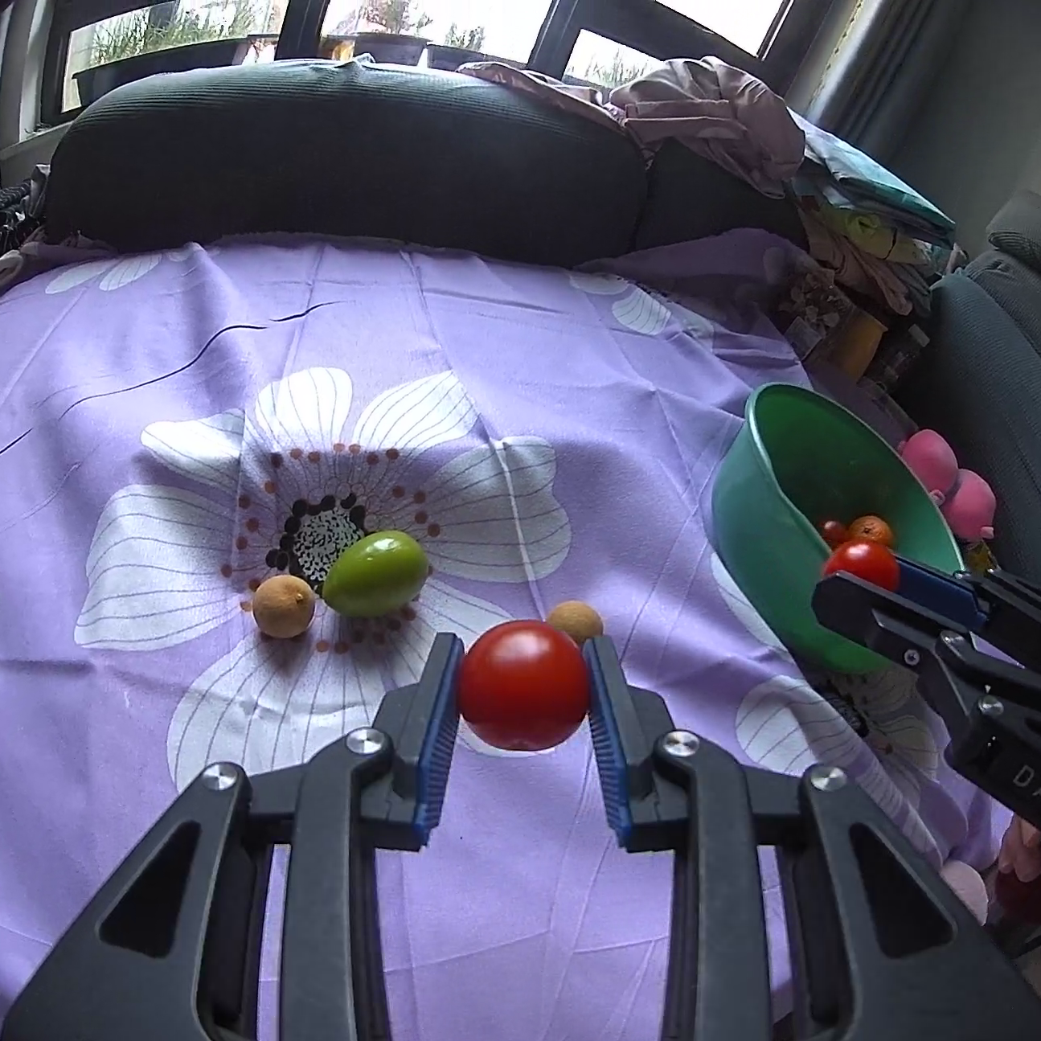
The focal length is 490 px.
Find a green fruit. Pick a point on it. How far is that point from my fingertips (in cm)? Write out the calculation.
Where the fingertips would meet: pixel (529, 654), depth ≈ 13.1 cm
Green fruit: pixel (378, 575), depth ≈ 19.1 cm
Forward = object depth - fingertip depth = 19.1 - 13.1 = 6.0 cm
Right of the fingertips ≈ -6.1 cm
Down from the fingertips ≈ -1.5 cm
Total distance = √(forward² + right² + down²) = √(6.0² + (-6.1)² + (-1.5)²) = 8.7 cm
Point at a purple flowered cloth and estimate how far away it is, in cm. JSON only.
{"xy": [150, 433], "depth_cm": 18.8}
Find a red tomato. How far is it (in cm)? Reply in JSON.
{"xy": [521, 680], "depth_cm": 10.2}
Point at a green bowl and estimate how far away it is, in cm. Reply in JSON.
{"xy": [802, 459], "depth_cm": 34.2}
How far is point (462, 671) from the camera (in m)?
0.11
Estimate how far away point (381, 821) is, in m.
0.06
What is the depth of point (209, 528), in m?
0.19
